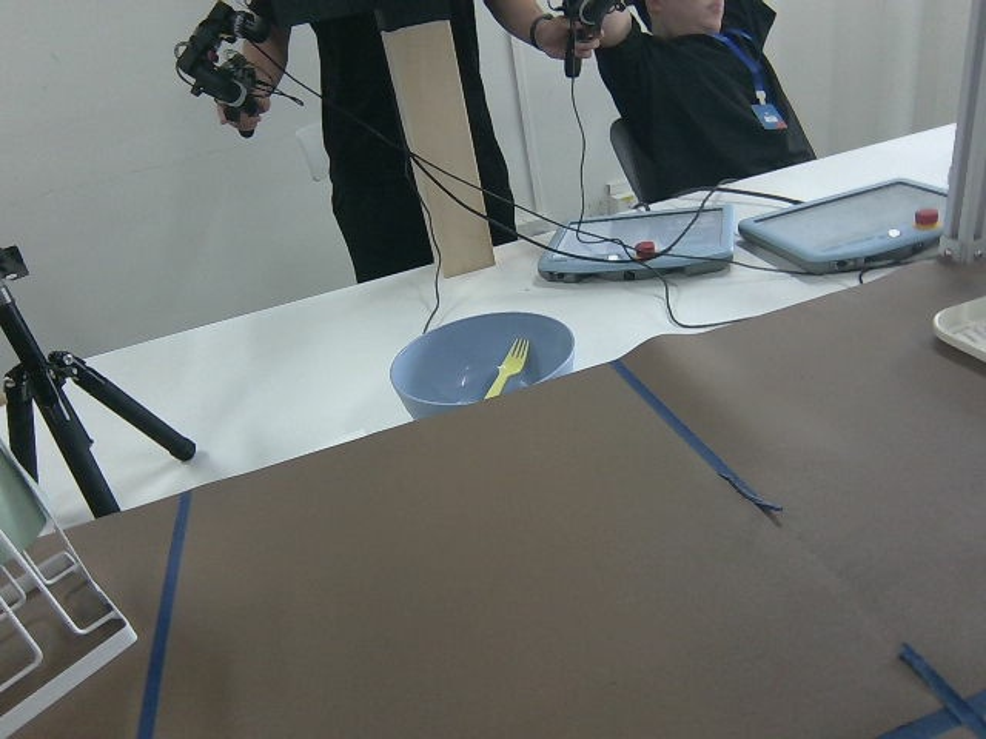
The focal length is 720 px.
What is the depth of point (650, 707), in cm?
36.3
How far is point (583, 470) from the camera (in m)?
0.539
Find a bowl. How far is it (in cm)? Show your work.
Location: (447, 368)
Edge pixels: (392, 384), (568, 330)
Size in pixels = √((568 − 392)² + (384 − 330)²) = 184 px
Physical size ≈ 19.4 cm
Depth = focal length × physical size / size in pixels = 720 × 19.4 / 184 = 75.9 cm
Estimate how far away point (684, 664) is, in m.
0.381
